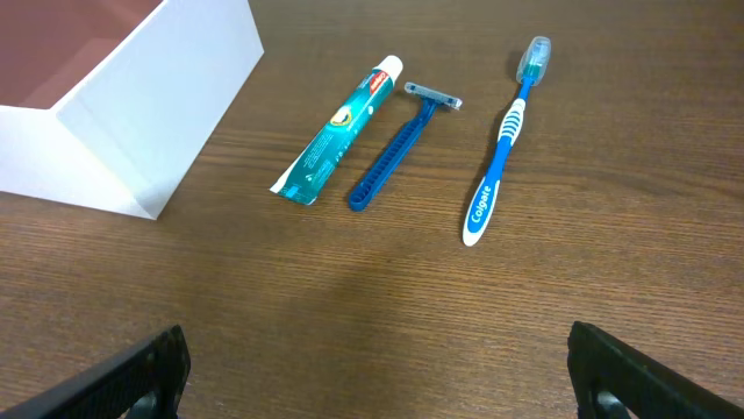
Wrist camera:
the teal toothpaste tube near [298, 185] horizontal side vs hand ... left
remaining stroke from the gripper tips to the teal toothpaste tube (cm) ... 15.9
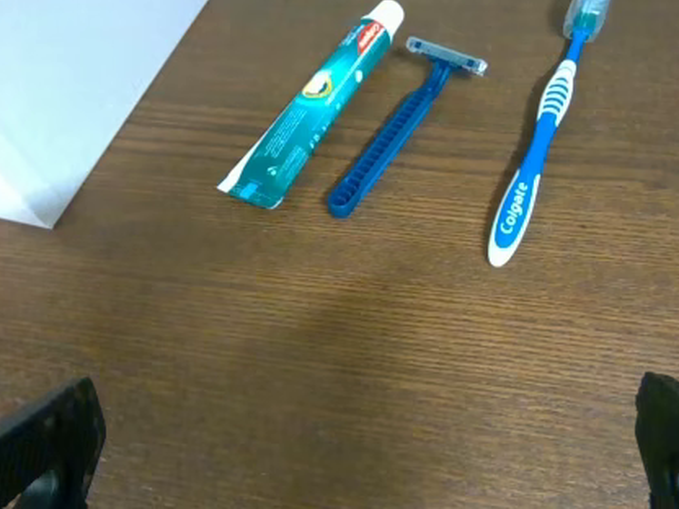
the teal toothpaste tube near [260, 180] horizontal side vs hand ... left
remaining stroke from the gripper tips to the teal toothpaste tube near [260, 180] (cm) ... 15.8
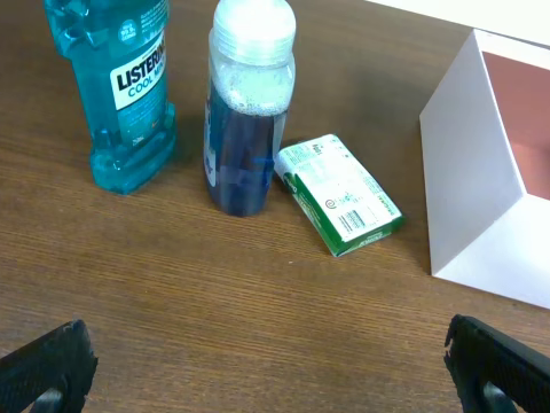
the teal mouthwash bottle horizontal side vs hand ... left
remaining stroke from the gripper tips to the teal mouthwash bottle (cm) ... 11.7
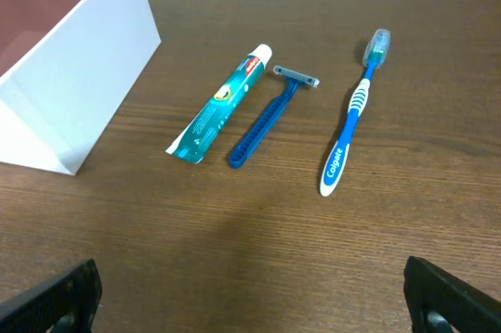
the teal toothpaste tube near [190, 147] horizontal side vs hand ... left
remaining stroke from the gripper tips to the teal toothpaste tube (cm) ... 15.9
